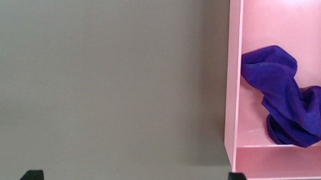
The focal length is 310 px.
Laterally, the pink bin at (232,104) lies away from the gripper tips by 0.14 meters right.
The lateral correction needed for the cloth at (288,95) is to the right.
